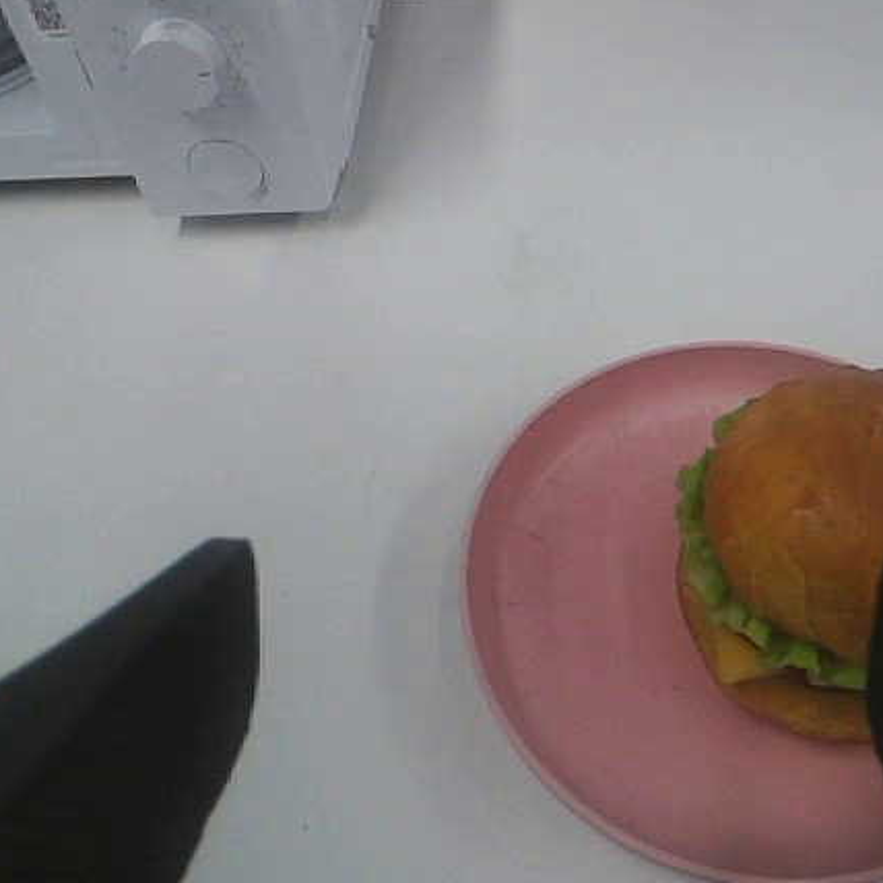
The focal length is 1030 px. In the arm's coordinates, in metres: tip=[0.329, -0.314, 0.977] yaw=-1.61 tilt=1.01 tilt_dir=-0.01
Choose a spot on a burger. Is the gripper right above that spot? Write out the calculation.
Burger: at (867, 539)
Where the gripper would land: below the image
Offset right in the image ~ 0.079 m
Offset up in the image ~ 0.083 m
Image right, in the arm's axes = (cos(yaw), sin(yaw)) = (cos(-1.61), sin(-1.61)) = (-0.039, -0.999)
Image up, in the arm's axes = (-sin(yaw), cos(yaw)) = (0.999, -0.039)
Move = offset right * image right + offset up * image up = 0.079 * (-0.039, -0.999) + 0.083 * (0.999, -0.039) = (0.080, -0.082) m
Target = tip + move = (0.329, -0.314) + (0.080, -0.082) = (0.409, -0.396) m
Length of the move = sqrt(0.080**2 + (-0.082)**2) = 0.115 m
Lined up (within 0.02 m)? 0.115 >= 0.02, so no
